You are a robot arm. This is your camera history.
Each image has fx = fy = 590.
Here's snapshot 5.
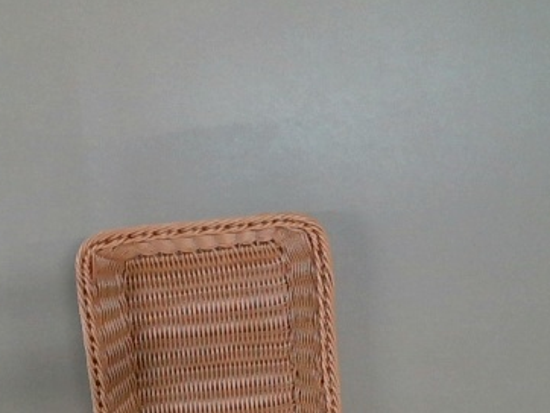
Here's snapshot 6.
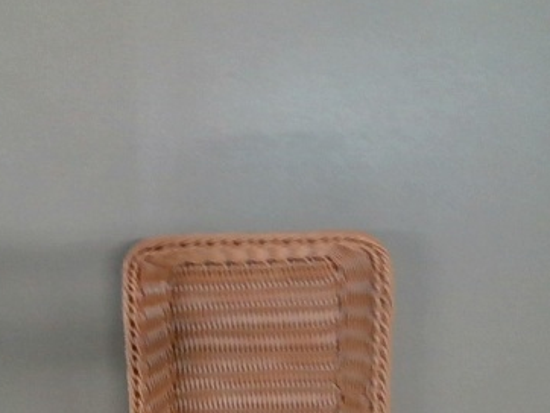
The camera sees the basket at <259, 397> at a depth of 0.60 m.
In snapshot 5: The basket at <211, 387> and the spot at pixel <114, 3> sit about 0.41 m from each other.
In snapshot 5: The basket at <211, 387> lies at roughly 0.62 m from the camera.
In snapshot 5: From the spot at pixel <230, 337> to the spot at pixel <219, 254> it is 0.09 m.
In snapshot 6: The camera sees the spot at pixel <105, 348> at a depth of 0.59 m.
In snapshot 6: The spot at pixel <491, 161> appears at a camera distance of 0.60 m.
